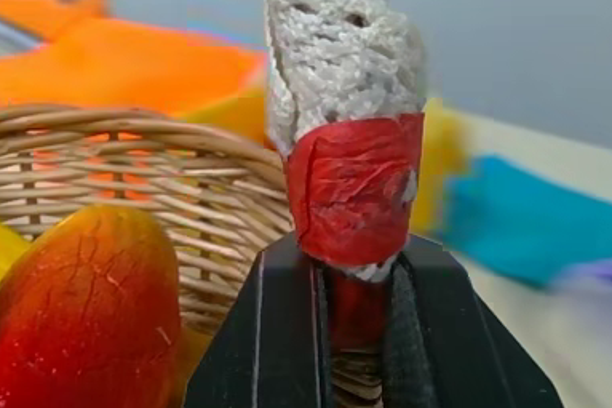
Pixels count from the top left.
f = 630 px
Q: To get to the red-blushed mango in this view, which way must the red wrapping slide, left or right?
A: left
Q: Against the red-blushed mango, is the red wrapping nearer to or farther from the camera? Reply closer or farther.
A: closer
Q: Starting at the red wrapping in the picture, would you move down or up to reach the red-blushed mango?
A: down
